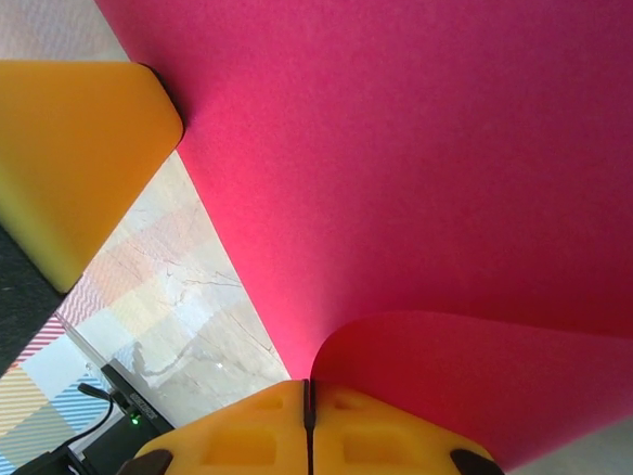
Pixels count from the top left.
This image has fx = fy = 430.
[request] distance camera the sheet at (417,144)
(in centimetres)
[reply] Approx. 5.3 centimetres
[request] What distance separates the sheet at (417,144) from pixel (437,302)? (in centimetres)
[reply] Approx. 2.5 centimetres
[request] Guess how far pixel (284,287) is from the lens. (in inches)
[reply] Approx. 3.7 inches
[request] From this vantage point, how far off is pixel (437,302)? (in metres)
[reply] Approx. 0.065 metres
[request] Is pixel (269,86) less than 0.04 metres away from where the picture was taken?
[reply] No
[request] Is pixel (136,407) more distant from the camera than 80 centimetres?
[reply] No
